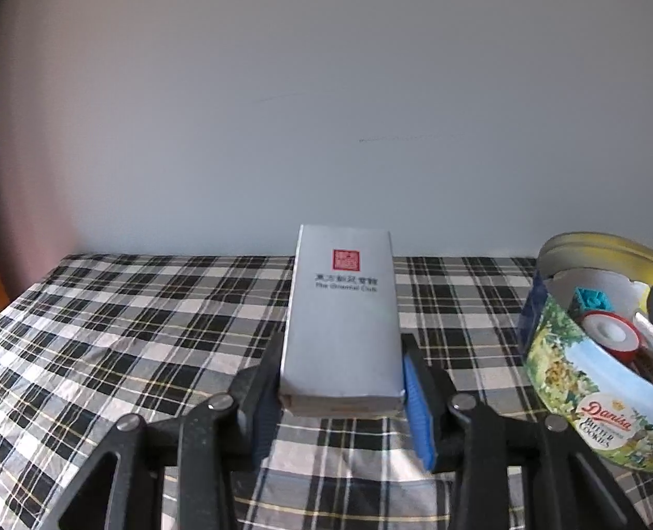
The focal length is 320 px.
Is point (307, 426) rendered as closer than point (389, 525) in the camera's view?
No

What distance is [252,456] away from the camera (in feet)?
0.21

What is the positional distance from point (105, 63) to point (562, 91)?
59.0 centimetres

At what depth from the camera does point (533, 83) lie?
25.6 cm

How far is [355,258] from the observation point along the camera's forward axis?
0.409 feet

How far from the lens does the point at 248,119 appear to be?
0.32 meters

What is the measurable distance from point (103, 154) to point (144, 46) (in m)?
0.17

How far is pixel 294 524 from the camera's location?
120 millimetres

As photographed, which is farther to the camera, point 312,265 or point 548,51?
point 548,51

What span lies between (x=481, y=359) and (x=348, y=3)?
359 mm

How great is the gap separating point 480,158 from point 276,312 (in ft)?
0.89

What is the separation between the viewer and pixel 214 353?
0.24 meters

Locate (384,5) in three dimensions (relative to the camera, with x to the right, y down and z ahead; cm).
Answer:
(5.6, -26.9, 24.3)

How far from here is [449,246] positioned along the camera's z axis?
1.188 ft

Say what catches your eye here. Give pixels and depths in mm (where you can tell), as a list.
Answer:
- long grey box [343,318]: 107 mm
- red ring [611,333]
- pale wall [351,88]: 294 mm
- teal brick [592,298]: 190 mm
- plaid cloth [92,333]: 255 mm

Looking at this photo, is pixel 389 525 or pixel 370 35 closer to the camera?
pixel 389 525

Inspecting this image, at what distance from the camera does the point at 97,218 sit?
403 millimetres

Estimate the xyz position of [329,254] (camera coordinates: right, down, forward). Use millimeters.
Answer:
(1, -4, 125)
